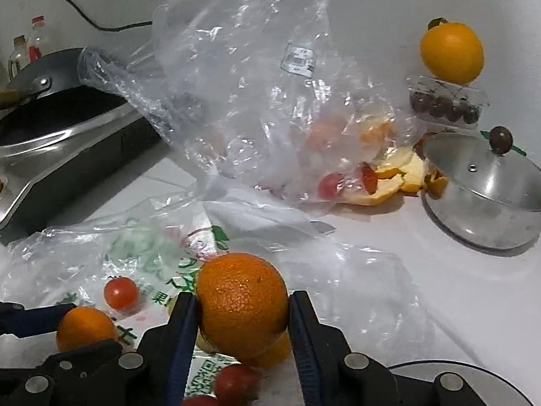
Operator: Width of the orange at x=242, y=294 please.
A) 3.1 cm
B) 5.0 cm
C) 8.3 cm
D) 13.6 cm
Robot: A)
Operator: Of the metal lid at x=507, y=178 and the orange at x=242, y=294, which sits deeper in the scene?
A) the metal lid
B) the orange
Robot: A)
